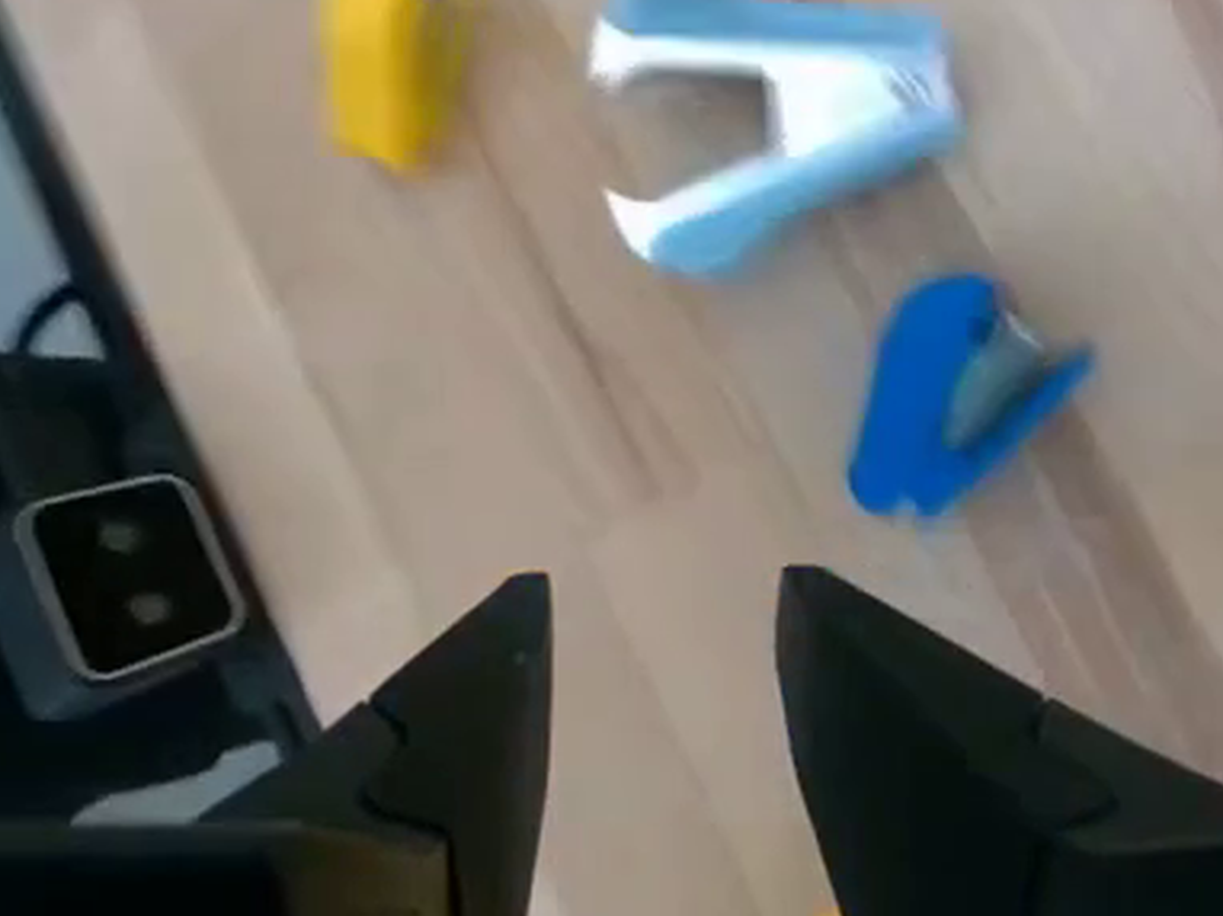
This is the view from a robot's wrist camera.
the small blue stapler seen at <974, 382> length: 3.6cm
the small blue stapler seen at <974, 382> to the small yellow stapler seen at <398, 11> dist: 12.3cm
the small blue stapler seen at <974, 382> real width: 2.4cm
